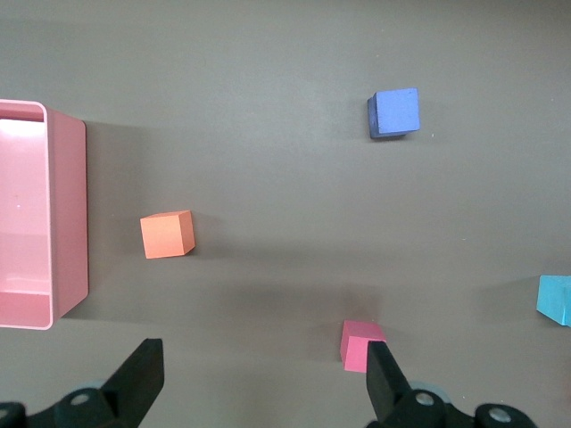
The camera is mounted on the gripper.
Estimate the distance between the camera and pixel (455, 253). Measure in cm. Reply in plain English.

It's roughly 57.4 cm from the lens.

how far apart pixel (230, 45) and pixel (304, 156)
Measure in cm. Reply in plain English.

Somewhere around 20.7 cm.

Estimate the distance between the camera and pixel (304, 156). Measure in cm. Reply in plain English.

It's 55.8 cm away.

Quick one: depth of pixel (502, 260)? Measure in cm. Reply in plain English.

Around 57.4 cm.

